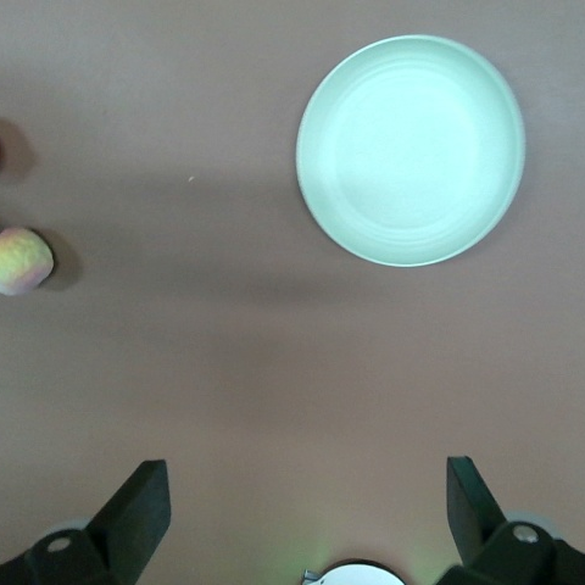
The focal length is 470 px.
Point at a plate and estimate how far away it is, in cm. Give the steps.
Location: (411, 146)
Opposite edges: (410, 35), (410, 266)
Size in the image = 266 - 35 = 231 px
Real size ≈ 22.6 cm
Depth = focal length × real size / size in the image = 470 × 22.6 / 231 = 46.0 cm
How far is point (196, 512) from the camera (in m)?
0.683
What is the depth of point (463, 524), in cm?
12.8
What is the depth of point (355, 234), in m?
0.514
